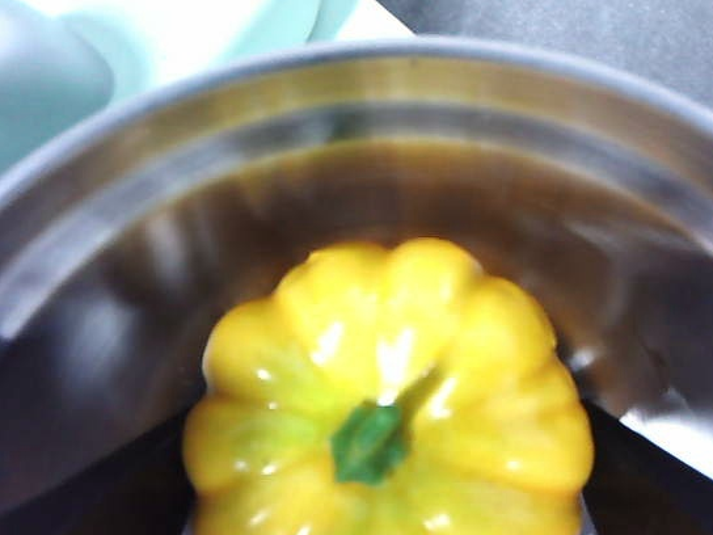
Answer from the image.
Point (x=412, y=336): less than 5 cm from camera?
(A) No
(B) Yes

A

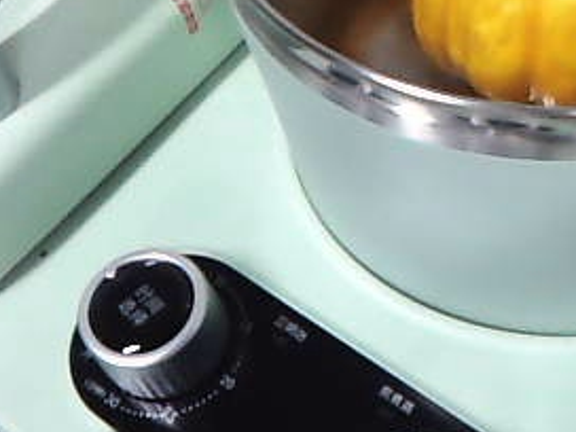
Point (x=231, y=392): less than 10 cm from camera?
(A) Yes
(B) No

B

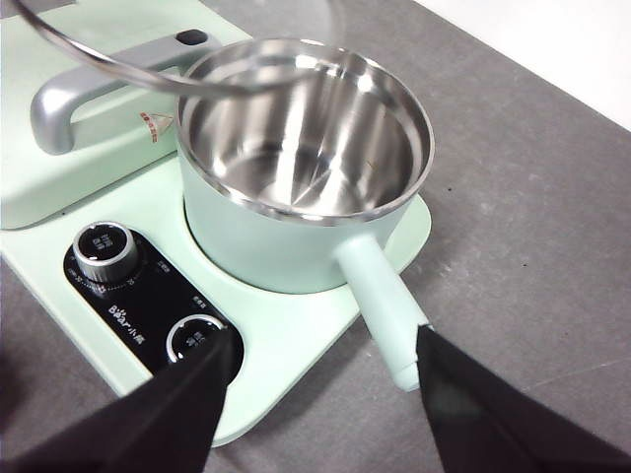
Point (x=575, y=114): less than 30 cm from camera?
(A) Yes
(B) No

B

